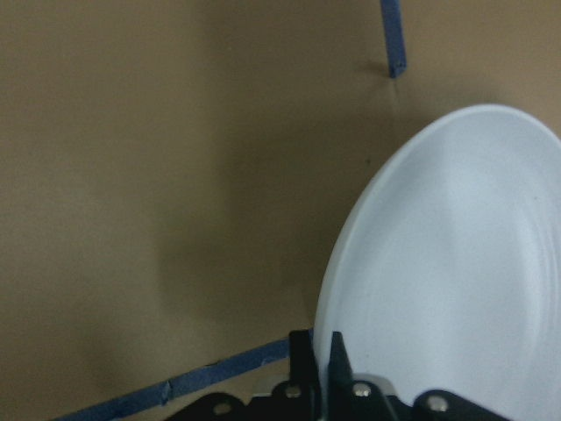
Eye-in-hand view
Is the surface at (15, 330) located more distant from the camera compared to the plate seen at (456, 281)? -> No
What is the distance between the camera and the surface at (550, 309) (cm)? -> 22.7
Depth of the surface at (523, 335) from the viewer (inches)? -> 8.9
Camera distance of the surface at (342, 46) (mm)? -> 182
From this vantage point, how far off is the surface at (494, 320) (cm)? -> 21.9
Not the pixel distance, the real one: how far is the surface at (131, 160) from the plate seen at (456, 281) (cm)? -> 16.4
